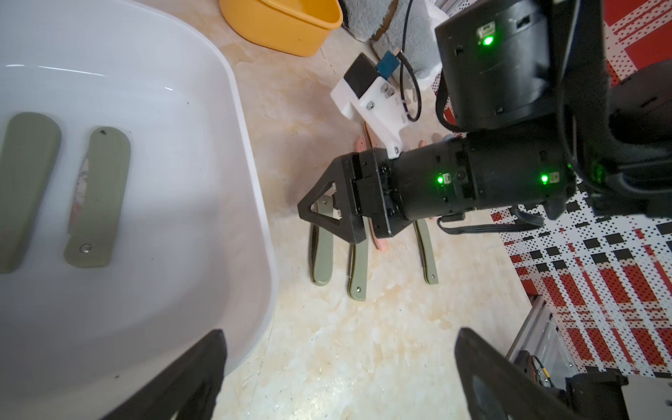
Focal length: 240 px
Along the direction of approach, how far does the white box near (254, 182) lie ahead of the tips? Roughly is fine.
0.10 m or so.
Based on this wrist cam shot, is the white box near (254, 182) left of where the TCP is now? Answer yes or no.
yes
